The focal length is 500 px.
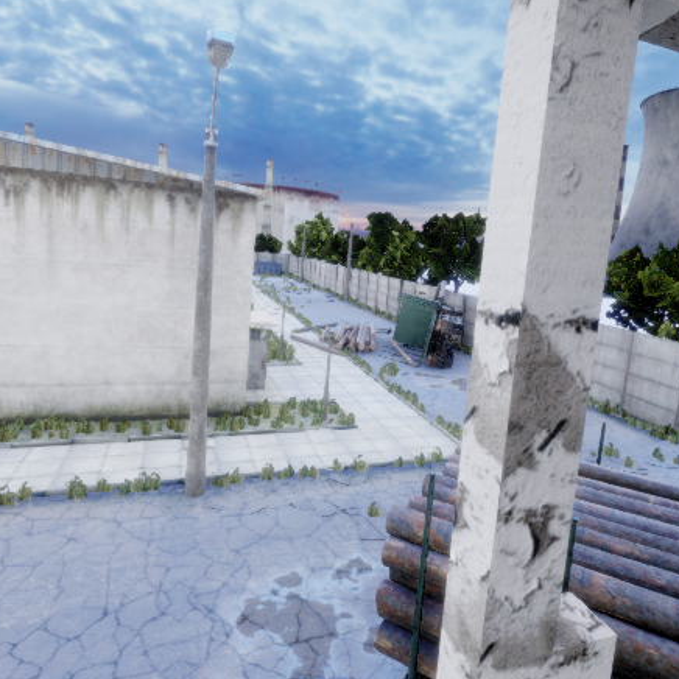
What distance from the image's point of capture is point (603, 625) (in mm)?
2395

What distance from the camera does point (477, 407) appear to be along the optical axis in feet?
6.93

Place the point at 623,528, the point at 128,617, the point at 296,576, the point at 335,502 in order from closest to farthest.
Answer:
the point at 623,528
the point at 128,617
the point at 296,576
the point at 335,502

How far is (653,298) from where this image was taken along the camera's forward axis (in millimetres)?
24617

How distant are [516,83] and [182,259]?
1647cm

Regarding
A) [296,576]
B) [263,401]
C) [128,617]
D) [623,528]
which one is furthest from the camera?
[263,401]

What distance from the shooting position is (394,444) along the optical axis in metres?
17.1

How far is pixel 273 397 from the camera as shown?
21187 millimetres

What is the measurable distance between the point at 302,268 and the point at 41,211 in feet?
209

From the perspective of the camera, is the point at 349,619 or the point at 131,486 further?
the point at 131,486

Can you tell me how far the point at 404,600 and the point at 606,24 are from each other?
5818 millimetres

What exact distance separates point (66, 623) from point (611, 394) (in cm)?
2233

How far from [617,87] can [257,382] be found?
2079 cm

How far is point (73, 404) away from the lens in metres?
17.1

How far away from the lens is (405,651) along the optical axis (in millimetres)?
5874

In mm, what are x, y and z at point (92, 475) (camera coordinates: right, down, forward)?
(-6409, 3513, 13859)

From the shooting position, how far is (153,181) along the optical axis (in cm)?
1633

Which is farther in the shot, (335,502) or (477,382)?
(335,502)

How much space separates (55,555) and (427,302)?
2355 cm

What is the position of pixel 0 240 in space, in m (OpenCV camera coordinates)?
(-10.10, -3.03, 15.55)

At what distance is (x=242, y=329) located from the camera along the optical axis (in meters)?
18.2

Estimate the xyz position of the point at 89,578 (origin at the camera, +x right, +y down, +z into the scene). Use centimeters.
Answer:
(-461, 441, 999)

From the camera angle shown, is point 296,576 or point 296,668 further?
point 296,576
